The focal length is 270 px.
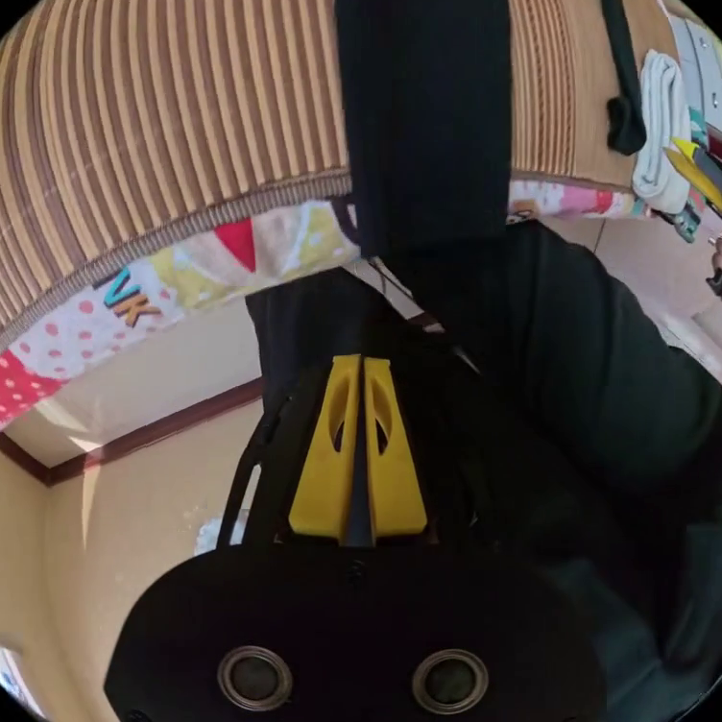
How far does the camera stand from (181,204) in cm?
13.8

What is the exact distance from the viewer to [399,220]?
0.651 feet

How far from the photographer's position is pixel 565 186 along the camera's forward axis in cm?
25.1

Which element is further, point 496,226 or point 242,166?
point 496,226

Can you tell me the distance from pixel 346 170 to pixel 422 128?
68mm

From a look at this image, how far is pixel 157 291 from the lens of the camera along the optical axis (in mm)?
174

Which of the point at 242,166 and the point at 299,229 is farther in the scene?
the point at 299,229

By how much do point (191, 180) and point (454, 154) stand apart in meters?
0.196

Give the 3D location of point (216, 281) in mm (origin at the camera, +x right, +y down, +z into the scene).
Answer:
(-119, -66, 199)

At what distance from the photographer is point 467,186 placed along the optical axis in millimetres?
195

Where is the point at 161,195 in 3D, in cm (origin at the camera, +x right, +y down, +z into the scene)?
(-13.0, -10.8, 12.7)

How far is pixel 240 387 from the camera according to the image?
1375 millimetres

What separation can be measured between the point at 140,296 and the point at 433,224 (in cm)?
25.0

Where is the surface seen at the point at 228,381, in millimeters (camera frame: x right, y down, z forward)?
(-706, 106, 1328)

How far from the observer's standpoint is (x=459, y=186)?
19.4 centimetres

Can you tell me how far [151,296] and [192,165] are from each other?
105mm

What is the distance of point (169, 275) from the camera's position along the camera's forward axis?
0.170 m

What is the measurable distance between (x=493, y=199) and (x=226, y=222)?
23.0cm

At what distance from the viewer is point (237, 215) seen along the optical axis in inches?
6.44

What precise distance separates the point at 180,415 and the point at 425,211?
1613 mm
